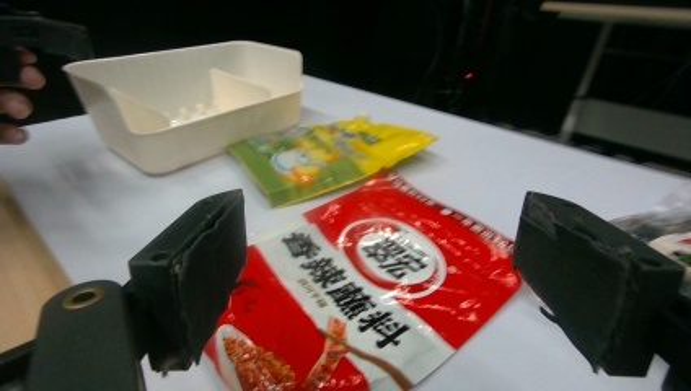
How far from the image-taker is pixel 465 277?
243 millimetres

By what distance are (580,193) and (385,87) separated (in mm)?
1355

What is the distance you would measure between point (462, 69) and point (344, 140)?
6.094 ft

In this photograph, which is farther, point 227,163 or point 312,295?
point 227,163

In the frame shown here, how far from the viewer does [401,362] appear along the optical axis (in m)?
0.19

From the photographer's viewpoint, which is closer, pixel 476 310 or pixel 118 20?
pixel 476 310

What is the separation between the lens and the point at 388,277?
248 millimetres

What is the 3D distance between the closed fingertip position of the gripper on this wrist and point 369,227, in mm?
177

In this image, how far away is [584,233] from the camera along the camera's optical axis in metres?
0.07

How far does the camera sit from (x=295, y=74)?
1.539 feet

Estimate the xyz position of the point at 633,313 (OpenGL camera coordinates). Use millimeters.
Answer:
(50, -21, -61)

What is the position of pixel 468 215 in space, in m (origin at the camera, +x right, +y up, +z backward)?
(0.111, -0.019, -0.317)

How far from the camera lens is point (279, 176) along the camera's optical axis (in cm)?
33.2

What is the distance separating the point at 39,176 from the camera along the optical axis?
0.35 m

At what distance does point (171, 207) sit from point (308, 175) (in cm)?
12.5

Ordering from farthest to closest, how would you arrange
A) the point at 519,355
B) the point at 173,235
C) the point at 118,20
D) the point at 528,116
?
the point at 528,116, the point at 118,20, the point at 519,355, the point at 173,235

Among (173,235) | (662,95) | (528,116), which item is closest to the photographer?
(173,235)

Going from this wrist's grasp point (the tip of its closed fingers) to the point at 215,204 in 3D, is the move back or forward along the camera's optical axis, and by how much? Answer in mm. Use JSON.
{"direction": "back", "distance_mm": 29}

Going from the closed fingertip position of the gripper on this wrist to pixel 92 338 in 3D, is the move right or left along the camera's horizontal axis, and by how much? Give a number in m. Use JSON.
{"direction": "left", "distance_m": 0.046}

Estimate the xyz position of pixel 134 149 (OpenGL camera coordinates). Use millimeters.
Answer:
(-203, 44, -340)

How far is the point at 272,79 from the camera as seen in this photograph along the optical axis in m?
0.50

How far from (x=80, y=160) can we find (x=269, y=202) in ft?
0.76

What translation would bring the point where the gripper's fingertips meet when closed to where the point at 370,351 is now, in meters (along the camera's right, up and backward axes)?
(0.005, -0.078, -0.080)

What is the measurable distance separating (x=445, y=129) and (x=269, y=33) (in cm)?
115.6

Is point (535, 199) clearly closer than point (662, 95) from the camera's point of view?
Yes

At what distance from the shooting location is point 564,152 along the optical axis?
437 millimetres

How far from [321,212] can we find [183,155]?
6.67 inches
